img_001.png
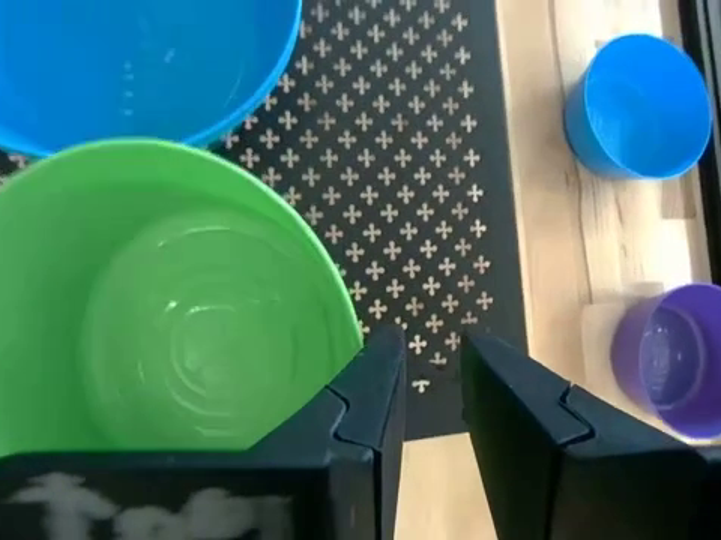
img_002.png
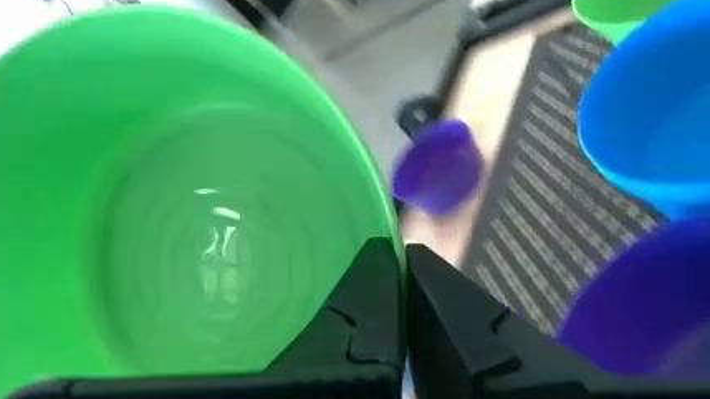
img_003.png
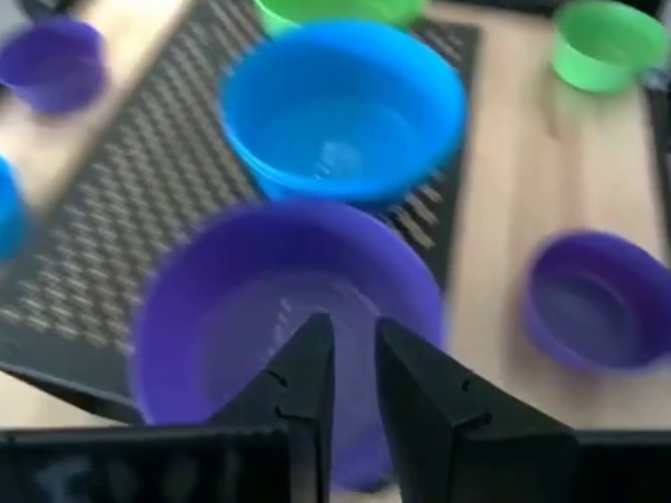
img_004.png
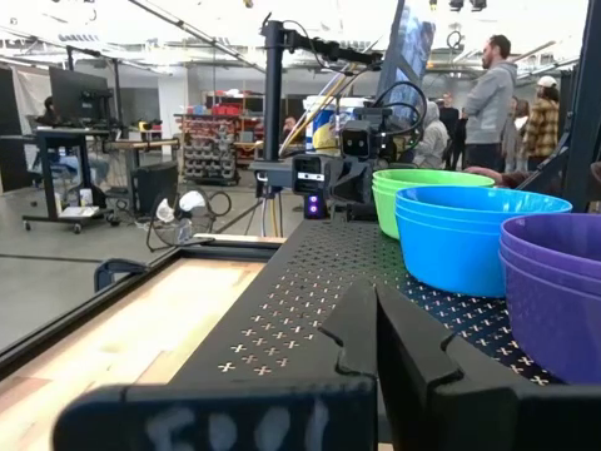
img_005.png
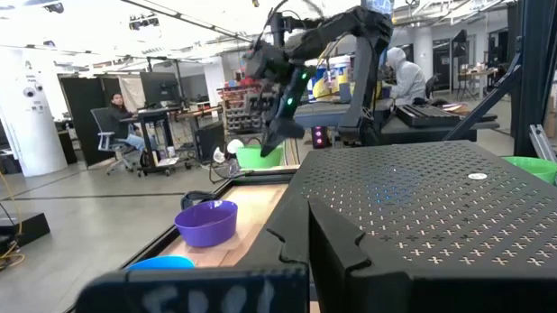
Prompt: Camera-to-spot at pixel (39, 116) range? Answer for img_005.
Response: 405.2 cm

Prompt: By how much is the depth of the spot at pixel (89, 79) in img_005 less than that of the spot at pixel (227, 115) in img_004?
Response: 74.5 cm

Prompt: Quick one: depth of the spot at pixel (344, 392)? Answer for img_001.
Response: 7.4 cm

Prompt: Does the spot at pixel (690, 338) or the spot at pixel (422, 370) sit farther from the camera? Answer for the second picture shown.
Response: The spot at pixel (690, 338)

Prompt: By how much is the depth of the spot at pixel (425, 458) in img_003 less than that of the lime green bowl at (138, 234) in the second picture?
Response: 8.5 cm

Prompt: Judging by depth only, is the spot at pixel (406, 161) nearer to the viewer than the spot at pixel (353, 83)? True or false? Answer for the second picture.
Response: True

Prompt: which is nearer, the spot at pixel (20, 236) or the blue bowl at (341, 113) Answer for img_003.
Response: The blue bowl at (341, 113)

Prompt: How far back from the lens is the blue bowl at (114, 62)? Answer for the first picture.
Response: 18.6 cm

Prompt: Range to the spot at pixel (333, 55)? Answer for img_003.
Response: 26.2 cm

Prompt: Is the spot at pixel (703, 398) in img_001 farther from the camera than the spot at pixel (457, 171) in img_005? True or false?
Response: True

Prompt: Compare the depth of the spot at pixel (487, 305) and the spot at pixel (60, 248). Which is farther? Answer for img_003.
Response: The spot at pixel (487, 305)

